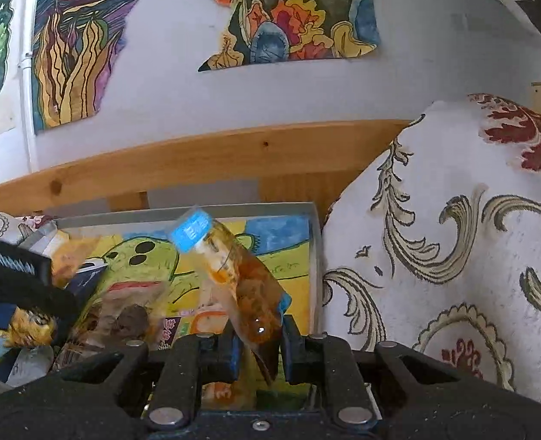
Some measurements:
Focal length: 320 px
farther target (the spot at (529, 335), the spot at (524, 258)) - The spot at (524, 258).
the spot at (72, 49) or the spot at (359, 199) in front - The spot at (359, 199).
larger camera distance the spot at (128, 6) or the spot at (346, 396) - The spot at (128, 6).
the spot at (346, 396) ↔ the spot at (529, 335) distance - 0.092 m.
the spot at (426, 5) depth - 0.343 m.
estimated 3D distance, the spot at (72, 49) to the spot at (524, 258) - 0.568 m.
